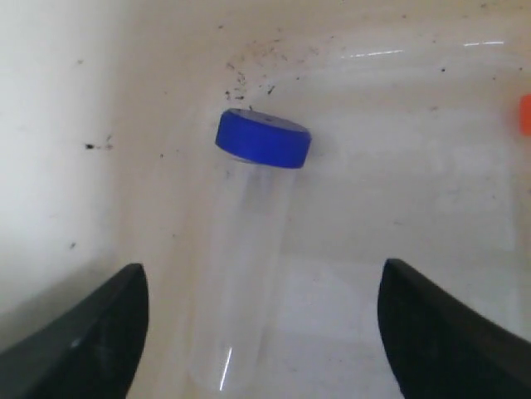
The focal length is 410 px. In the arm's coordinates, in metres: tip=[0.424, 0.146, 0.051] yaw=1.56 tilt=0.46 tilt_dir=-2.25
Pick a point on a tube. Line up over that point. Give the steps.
Tube: at (249, 274)
Where the gripper would land: (308, 248)
Offset right in the image ≈ -0.026 m
Offset up in the image ≈ -0.013 m
Image right, in the arm's axes = (cos(yaw), sin(yaw)) = (cos(1.56), sin(1.56)) = (0.011, 1.000)
Image up, in the arm's axes = (-sin(yaw), cos(yaw)) = (-1.000, 0.011)
Move = offset right * image right + offset up * image up = -0.026 * (0.011, 1.000) + (-0.013) * (-1.000, 0.011) = (0.013, -0.026) m
Target = tip + move = (0.424, 0.146) + (0.013, -0.026) = (0.437, 0.120) m
Length of the move = sqrt(0.013^2 + (-0.026)^2) = 0.029 m
Already lined up (within 0.02 m)? 0.029 >= 0.02, so no
